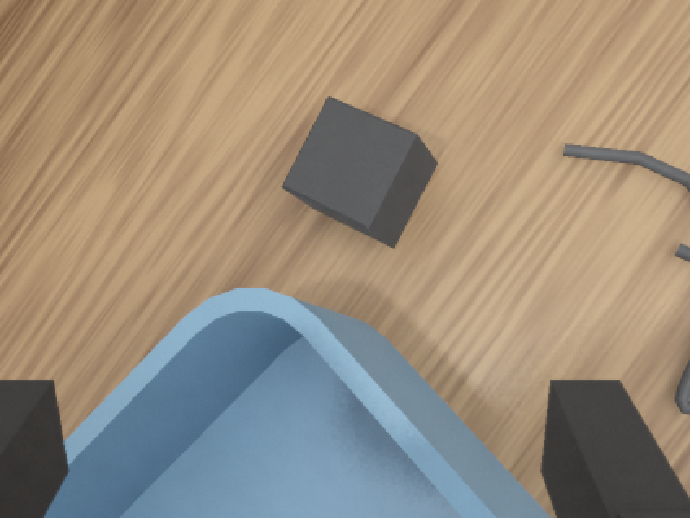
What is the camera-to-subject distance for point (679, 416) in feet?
0.88

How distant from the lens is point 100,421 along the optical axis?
253 millimetres

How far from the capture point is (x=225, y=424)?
320mm

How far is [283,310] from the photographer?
0.24 meters

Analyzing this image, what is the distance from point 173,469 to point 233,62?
0.18 m

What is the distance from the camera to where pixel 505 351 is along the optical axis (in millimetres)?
292

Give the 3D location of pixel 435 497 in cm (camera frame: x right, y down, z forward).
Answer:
(3.4, 8.9, 28.8)

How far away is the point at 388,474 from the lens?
0.967 feet

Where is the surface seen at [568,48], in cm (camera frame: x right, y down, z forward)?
(8.8, -8.3, 30.4)

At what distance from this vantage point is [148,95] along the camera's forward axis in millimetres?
364

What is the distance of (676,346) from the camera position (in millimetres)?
273
